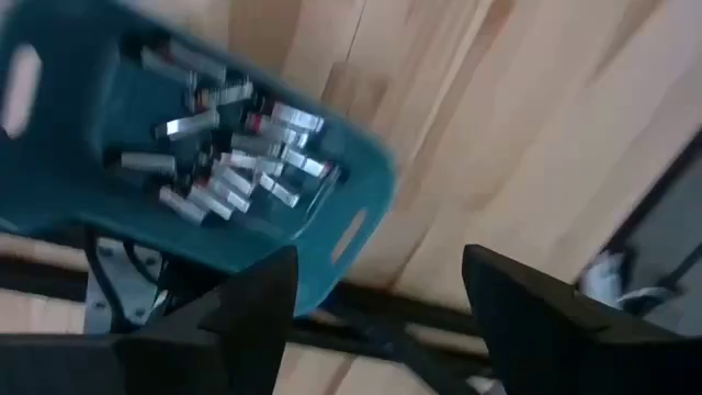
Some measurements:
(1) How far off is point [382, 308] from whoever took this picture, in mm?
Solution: 333mm
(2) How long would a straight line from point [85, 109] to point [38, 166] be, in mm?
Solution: 49mm
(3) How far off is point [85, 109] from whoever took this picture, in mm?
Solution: 235mm
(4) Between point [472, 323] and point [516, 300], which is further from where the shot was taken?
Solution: point [472, 323]
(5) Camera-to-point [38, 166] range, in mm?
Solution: 210mm
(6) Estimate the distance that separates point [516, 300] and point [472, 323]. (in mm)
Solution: 323mm
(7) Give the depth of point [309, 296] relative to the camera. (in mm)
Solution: 247mm
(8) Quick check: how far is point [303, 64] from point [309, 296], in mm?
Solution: 162mm
